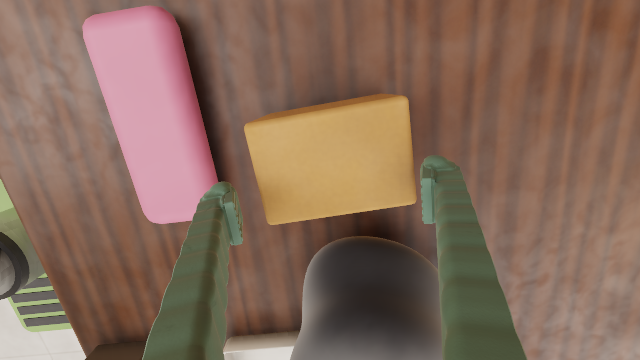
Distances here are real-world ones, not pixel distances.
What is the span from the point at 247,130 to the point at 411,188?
0.458ft

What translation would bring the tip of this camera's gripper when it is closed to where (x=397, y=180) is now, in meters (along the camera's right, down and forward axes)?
(0.056, -0.010, 0.004)

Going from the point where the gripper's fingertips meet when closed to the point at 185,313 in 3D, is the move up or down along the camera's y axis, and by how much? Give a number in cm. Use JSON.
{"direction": "down", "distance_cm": 3.4}

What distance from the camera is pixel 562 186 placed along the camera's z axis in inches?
13.27

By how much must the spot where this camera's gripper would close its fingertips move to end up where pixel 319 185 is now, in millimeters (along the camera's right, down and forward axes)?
(-7, -6, 7)

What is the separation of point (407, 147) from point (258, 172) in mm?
121

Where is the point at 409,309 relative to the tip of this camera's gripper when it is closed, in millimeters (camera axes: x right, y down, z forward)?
(75, 109, 34)

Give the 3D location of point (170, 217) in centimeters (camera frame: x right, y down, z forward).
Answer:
(-16.5, 4.1, 32.2)

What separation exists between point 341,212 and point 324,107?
0.294 ft

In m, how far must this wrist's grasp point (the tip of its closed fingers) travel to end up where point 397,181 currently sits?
0.057

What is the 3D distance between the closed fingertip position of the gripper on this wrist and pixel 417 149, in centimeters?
14.8

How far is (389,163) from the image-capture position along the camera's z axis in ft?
0.764

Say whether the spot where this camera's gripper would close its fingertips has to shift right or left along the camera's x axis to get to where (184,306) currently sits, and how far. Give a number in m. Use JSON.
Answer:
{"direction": "left", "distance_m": 0.054}

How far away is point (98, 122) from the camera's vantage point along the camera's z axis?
0.331 metres

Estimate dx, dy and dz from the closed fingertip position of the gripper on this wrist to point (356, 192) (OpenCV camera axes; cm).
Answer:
(2.3, 0.0, 0.8)

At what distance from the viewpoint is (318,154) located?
0.233 m

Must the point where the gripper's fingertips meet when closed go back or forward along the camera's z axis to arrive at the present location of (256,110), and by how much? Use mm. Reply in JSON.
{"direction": "forward", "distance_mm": 89}

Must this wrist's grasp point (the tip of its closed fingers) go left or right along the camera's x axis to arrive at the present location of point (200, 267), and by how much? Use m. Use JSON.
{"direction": "left", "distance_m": 0.058}

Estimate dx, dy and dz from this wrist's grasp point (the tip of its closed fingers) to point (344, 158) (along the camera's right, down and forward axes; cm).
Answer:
(1.3, -2.7, -0.1)

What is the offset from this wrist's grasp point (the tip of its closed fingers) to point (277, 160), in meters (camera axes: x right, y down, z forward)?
(-0.041, -0.026, 0.002)
